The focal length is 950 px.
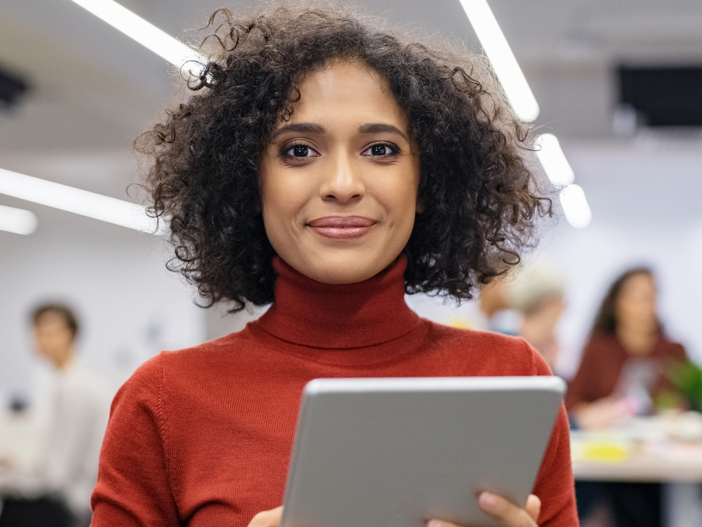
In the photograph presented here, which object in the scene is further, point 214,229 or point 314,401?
point 214,229

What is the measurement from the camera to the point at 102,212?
9.24m

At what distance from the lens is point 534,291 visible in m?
3.85

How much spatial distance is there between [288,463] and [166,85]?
19.8 ft

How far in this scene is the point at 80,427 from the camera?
4.01 meters

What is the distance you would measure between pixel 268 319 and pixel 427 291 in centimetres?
27

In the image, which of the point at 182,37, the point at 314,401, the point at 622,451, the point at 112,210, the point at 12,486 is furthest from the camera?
the point at 112,210

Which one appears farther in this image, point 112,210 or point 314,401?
point 112,210

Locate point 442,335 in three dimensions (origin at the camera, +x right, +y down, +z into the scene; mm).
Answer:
(108, 85, 1115)

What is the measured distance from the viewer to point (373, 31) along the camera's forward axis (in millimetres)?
1132

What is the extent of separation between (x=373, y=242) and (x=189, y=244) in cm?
36

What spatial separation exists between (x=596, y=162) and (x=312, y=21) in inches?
304

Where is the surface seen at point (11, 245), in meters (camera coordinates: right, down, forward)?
(-3.69, -0.20, 10.21)

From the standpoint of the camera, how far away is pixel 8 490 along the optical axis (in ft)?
13.4

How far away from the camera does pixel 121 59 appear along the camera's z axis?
593cm

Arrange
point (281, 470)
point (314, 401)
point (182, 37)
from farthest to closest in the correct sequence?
point (182, 37)
point (281, 470)
point (314, 401)

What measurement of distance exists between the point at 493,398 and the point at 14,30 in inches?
190

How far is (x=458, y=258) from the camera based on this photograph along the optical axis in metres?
1.24

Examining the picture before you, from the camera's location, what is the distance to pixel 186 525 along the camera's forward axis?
100 cm

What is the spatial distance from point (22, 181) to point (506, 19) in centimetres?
404

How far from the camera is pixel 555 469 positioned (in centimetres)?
103

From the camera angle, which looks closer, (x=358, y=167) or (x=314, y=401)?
(x=314, y=401)

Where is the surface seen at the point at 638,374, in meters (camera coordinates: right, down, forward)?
(1.29, 0.50, 4.26)
